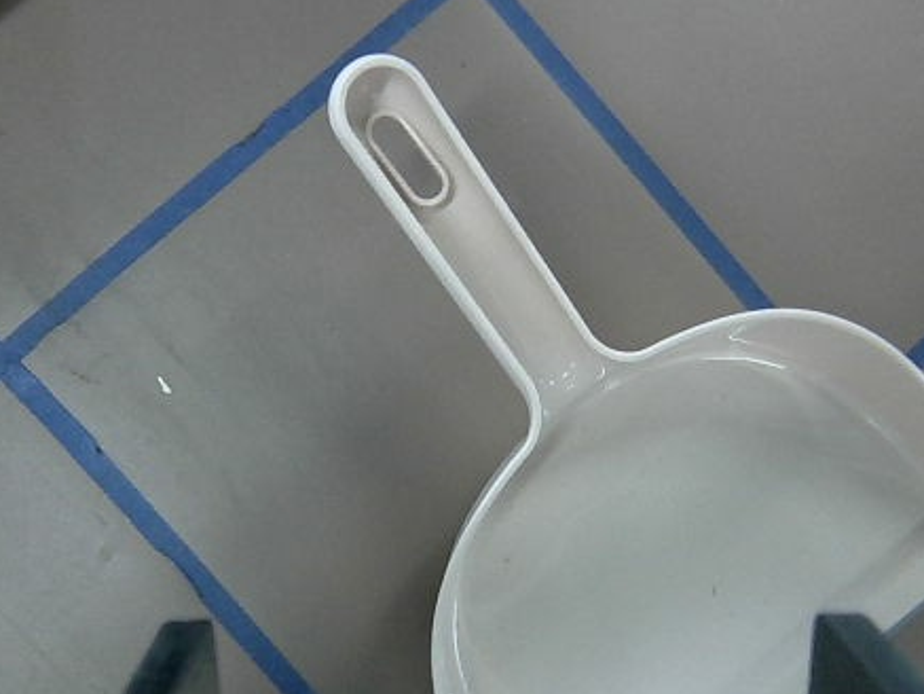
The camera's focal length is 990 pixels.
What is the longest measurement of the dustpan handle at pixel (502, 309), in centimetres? Roughly 13.5 centimetres.
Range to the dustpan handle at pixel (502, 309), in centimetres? Roughly 33.3 centimetres.
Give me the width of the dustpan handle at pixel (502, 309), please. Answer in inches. Roughly 1.3 inches.
